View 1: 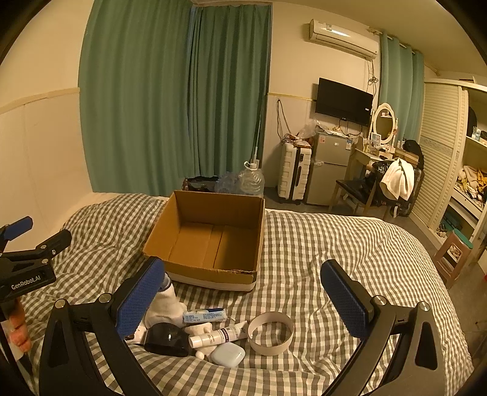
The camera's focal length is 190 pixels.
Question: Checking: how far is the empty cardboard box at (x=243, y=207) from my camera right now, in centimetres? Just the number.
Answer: 49.2

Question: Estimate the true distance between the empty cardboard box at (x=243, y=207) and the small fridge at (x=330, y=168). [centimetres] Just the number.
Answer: 167.2

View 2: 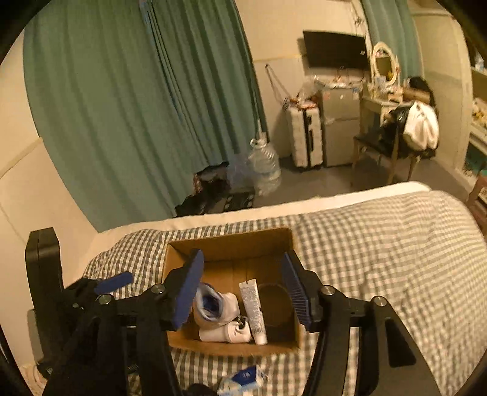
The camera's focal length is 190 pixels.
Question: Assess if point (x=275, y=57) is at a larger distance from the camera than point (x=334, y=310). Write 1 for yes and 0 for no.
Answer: 1

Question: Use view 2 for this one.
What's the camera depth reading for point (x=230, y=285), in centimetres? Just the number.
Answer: 35.2

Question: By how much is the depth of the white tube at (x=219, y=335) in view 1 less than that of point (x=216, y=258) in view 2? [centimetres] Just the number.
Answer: 12.5

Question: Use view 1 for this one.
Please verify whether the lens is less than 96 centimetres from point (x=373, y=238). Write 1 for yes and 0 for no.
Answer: 1

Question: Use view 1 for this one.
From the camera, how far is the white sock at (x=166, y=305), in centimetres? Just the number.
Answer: 26.7

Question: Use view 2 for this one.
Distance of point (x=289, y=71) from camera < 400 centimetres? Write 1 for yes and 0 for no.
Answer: 1

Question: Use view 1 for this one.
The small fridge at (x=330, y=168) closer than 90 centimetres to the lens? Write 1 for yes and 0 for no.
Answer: 0

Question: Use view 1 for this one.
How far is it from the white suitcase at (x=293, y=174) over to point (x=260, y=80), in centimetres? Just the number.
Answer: 112.2

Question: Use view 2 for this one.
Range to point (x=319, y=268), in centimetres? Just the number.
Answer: 31.5

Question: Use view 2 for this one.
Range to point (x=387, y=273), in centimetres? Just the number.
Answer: 26.6

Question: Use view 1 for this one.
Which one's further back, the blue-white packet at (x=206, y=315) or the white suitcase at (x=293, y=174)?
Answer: white suitcase

